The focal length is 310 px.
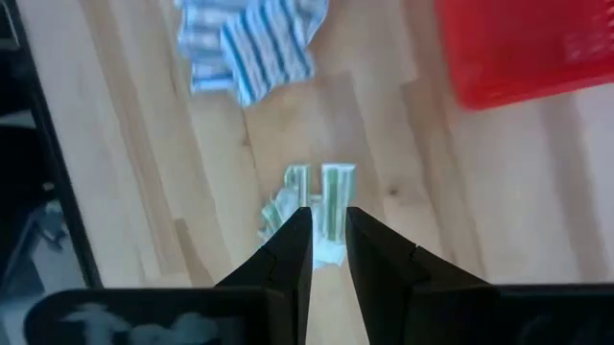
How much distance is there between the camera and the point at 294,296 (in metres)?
0.06

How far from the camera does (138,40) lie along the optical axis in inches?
10.08

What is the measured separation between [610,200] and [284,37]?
235mm

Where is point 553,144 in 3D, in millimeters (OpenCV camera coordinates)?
(161, -18, 200)

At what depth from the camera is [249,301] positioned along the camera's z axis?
0.04m

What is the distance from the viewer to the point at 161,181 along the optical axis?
0.27 metres

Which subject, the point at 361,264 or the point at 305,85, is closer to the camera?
the point at 361,264

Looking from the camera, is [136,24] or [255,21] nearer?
[255,21]

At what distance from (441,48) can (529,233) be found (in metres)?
0.14

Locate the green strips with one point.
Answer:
(317, 207)

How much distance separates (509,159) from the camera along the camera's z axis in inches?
8.15

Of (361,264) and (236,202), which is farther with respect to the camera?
(236,202)

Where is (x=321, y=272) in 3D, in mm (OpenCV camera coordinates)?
(13, 79, 246)

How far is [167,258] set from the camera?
277mm

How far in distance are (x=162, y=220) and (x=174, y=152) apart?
0.203 ft

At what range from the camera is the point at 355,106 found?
0.23m

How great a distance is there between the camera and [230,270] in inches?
10.42

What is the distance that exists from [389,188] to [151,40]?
0.22 meters
